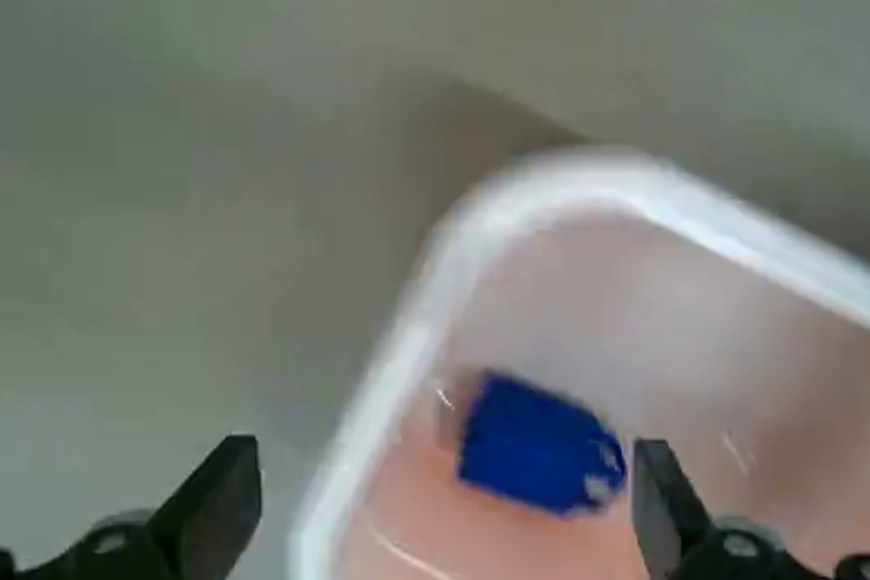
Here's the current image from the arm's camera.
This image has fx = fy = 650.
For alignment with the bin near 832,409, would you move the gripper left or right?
right
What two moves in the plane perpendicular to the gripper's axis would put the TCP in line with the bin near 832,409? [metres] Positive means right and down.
[0.212, 0.079]
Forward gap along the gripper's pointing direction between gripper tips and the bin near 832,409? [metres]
0.222
